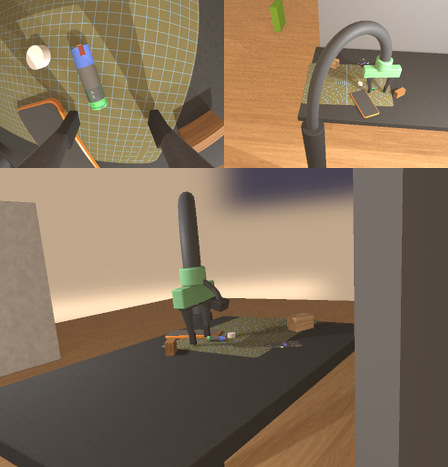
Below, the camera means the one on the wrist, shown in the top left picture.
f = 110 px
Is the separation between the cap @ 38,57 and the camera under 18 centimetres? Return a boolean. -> True
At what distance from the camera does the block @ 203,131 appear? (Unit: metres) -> About 0.083 metres.
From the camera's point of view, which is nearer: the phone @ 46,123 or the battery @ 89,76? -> The battery.
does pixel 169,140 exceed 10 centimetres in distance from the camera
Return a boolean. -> False
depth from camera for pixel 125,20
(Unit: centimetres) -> About 7.8 centimetres.
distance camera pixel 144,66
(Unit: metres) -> About 0.088 metres.
